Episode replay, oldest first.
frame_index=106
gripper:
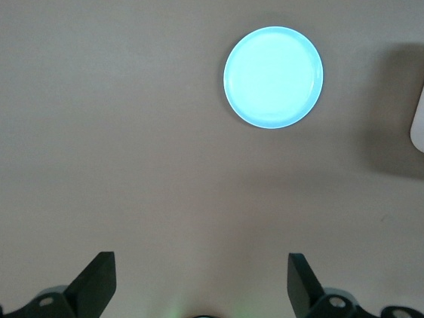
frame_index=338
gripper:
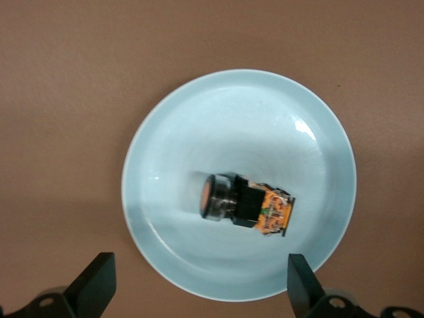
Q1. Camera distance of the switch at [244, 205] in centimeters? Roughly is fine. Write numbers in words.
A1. twenty-two centimetres

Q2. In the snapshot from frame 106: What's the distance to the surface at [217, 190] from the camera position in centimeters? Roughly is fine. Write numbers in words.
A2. sixty-two centimetres

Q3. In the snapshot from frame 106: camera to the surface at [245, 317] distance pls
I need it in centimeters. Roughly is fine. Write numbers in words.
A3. sixty-nine centimetres

